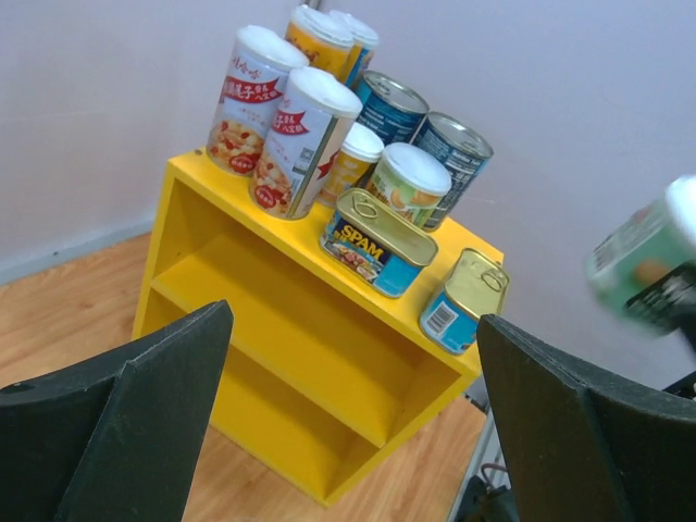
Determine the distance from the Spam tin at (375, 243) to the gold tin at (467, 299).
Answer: 9.1 cm
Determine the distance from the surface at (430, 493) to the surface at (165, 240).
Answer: 54.4 cm
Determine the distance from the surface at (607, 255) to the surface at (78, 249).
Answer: 74.8 cm
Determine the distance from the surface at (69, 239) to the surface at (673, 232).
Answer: 78.0 cm
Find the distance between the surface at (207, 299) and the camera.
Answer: 49.6 cm
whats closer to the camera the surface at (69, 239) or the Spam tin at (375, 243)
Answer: the Spam tin at (375, 243)
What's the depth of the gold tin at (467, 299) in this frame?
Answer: 35.8 cm
